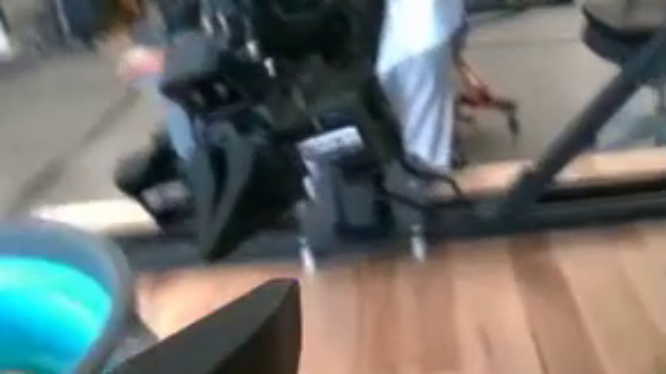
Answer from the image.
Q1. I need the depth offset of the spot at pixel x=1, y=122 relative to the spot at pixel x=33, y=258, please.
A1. 370.9 cm behind.

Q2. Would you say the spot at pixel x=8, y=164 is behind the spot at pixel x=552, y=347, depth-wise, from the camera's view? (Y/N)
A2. Y

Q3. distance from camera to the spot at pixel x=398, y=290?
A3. It's roughly 68.3 cm from the lens.

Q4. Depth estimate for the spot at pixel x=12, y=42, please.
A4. Roughly 472.0 cm.

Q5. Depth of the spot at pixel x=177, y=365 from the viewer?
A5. Around 8.0 cm.

